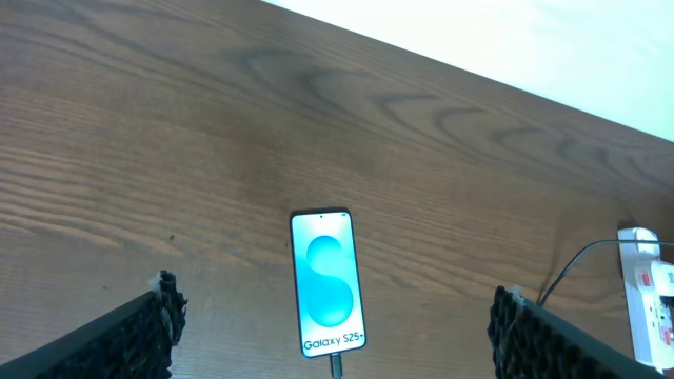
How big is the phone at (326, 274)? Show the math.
Actual size ≈ 16.0 cm
Edges: (321, 209), (334, 352)
Size in pixels = √((334 - 321)² + (352 - 209)²) = 144 px
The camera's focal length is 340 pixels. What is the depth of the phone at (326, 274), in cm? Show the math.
Depth = focal length · actual size / size in pixels = 340 · 16.0 / 144 = 37.8 cm
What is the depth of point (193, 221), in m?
0.372
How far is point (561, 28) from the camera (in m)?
0.454
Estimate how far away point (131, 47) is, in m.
0.399
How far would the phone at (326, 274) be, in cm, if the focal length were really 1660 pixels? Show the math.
Depth = focal length · actual size / size in pixels = 1660 · 16.0 / 144 = 184.4 cm
